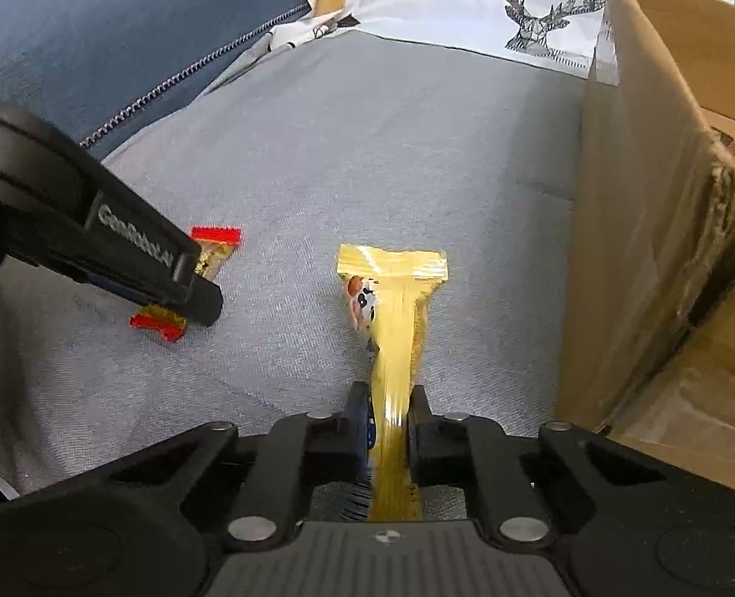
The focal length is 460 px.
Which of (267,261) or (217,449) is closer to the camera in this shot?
(217,449)

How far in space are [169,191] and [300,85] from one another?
16.6 centimetres

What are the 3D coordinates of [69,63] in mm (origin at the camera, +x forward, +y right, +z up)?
(226, -197, 150)

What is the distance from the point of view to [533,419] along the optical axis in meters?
0.172

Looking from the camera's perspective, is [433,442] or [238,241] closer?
[433,442]

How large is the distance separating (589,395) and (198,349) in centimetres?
16.0

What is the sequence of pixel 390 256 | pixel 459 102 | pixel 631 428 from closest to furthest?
pixel 631 428, pixel 390 256, pixel 459 102

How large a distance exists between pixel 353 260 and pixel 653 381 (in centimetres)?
9.9

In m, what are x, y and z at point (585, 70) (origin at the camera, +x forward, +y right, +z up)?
(0.392, 0.220, 0.233)

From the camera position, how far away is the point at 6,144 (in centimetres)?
6.7

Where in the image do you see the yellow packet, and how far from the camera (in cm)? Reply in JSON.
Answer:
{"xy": [394, 305], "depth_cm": 13.0}

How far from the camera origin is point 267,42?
16.49 inches

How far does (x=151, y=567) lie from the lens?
4.7cm

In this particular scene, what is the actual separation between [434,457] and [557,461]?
25mm

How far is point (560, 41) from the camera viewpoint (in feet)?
1.456

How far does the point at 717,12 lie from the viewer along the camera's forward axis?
9.23 inches

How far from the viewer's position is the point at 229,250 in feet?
0.761

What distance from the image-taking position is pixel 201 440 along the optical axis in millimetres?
84
